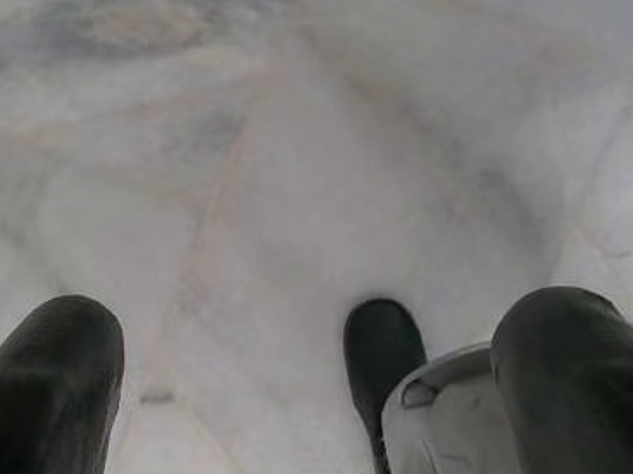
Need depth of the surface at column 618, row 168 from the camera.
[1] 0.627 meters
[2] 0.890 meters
1

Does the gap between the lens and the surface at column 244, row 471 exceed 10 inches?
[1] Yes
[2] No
1

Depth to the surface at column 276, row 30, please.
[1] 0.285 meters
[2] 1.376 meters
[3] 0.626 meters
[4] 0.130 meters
3

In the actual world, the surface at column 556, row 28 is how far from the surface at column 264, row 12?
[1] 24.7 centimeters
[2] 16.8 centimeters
1

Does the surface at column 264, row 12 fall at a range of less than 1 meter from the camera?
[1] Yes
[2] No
1

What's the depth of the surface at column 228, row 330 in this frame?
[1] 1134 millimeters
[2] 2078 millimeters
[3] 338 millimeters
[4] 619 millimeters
4

